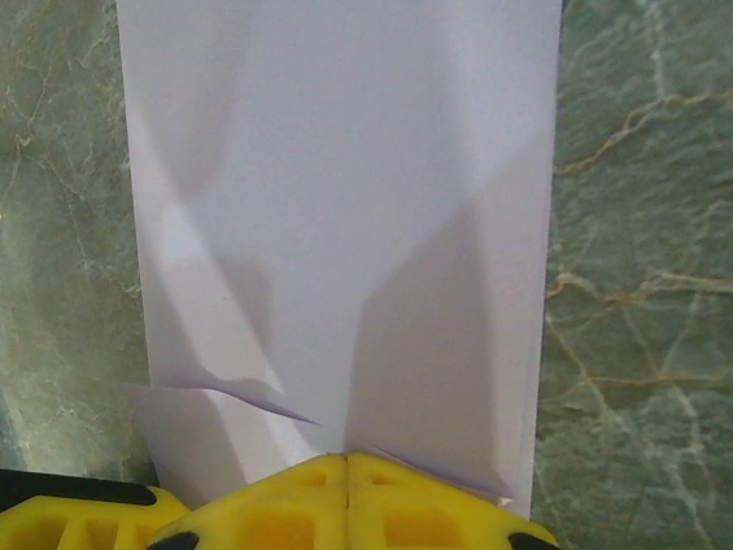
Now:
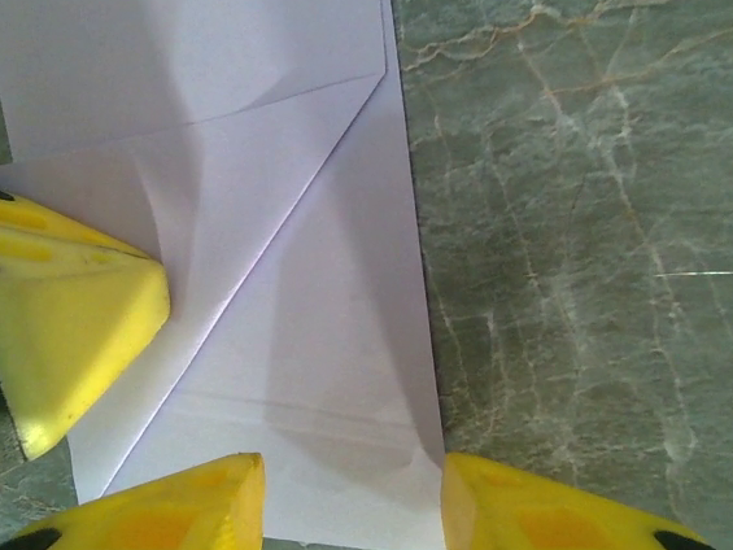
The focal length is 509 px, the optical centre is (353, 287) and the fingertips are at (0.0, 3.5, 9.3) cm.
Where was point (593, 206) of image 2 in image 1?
[657, 529]
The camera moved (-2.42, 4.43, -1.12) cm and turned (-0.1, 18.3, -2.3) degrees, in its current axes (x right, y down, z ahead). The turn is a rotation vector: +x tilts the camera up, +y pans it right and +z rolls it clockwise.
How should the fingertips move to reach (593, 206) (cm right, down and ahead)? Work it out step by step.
In image 1: (657, 529)
Lens distortion: small
Without the rotation = (657, 529) rotated by (0.1, -18.3, 2.3) degrees = (458, 507)
Shift in y = 507 - 206 = 301 px
Pixels from centre = 507 - 287 = 220 px
Depth = (focal length · move down - pixels from centre · move ahead) / shift = (509 · 4.43 - 220 · (-1.12)) / 301 = (2254.87 - (-246.4)) / 301 = 2501.27 / 301 = 8.3 cm
Right of the camera = (x - centre x) · depth / focal length = (593 - 353) · 8.3 / 509 = 3.9 cm
Down from the camera = (y - centre y) · depth / focal length = (206 - 287) · 8.3 / 509 = -1.3 cm
Offset = (right, down, depth) - fingertips = (3.9, -1.3, 8.3) - (0.0, 3.5, 9.3) = (3.9, -4.8, -1.0) cm
Is that point where the fingertips would close? no
